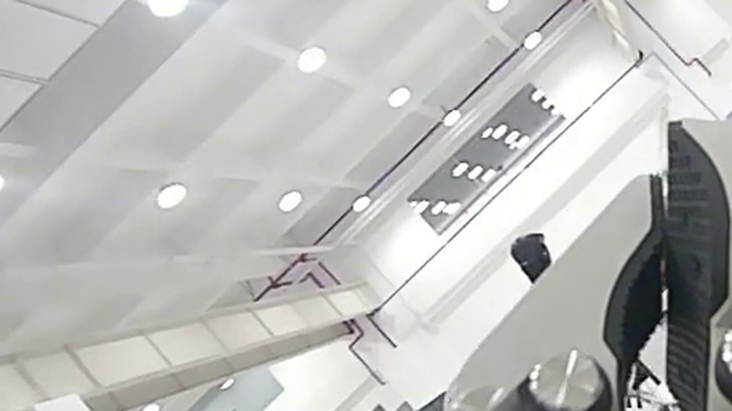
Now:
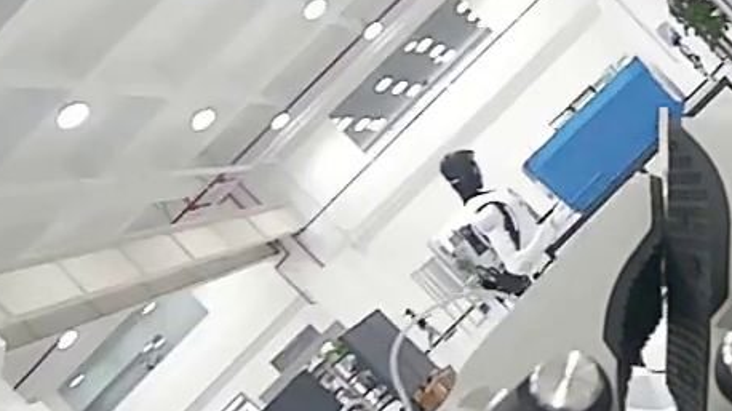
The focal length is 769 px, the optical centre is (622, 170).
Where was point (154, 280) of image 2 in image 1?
[234, 356]
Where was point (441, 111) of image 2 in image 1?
[514, 196]
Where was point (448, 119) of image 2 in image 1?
[520, 203]
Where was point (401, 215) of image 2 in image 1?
[472, 297]
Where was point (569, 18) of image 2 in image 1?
[640, 106]
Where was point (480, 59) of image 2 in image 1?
[553, 146]
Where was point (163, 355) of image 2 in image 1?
out of view
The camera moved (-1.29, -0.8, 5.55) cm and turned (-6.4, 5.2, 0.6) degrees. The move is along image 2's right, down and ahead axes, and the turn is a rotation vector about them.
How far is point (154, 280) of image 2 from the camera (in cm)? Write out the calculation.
In image 1: (234, 356)
Lens distortion: too large to triangulate
Depth ≈ 577.8 cm
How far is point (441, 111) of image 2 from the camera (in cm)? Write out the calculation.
In image 1: (514, 196)
Lens distortion: small
Without the rotation = (514, 196) rotated by (6.4, -5.2, -0.6) degrees = (441, 111)
Shift in x = 441 - 441 = 0 px, too small to triangulate
Depth ≈ 645.3 cm
